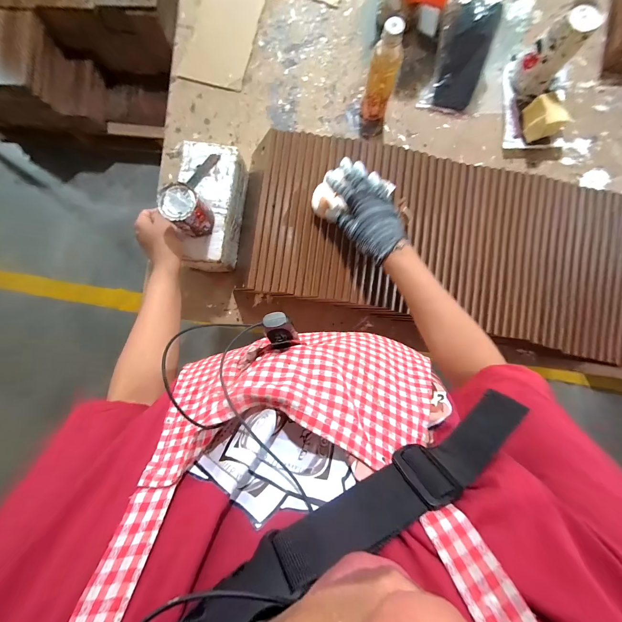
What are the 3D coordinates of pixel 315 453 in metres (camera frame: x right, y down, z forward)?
(0.003, 0.098, 0.184)

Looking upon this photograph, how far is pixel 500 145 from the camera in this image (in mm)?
591

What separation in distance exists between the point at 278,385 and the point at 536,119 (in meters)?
0.755

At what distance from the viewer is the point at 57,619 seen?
0.410ft

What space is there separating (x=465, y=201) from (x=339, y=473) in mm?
511

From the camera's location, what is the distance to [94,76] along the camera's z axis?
1325 millimetres

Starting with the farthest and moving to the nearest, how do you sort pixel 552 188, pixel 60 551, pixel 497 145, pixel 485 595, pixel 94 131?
pixel 94 131
pixel 497 145
pixel 552 188
pixel 60 551
pixel 485 595

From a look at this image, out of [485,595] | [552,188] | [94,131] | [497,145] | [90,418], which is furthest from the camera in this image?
[94,131]

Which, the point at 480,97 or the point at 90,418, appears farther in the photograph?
the point at 480,97

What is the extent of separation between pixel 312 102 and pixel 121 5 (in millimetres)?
1281

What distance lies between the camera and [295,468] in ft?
0.583

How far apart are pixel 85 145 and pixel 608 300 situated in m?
2.214

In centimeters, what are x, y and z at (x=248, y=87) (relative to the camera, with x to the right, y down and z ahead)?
(-14.1, -50.4, 60.5)

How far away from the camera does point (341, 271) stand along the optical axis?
481mm

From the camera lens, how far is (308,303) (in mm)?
579

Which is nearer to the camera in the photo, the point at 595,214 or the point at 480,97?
the point at 595,214

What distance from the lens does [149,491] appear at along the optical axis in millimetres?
162

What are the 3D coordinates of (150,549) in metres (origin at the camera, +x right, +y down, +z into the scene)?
(-0.085, 0.127, 0.143)

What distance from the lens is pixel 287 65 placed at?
23.90 inches

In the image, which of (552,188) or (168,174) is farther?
(168,174)

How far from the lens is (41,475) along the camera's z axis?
0.816 feet

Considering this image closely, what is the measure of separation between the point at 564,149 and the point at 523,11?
0.331 m

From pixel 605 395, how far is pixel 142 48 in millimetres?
3347
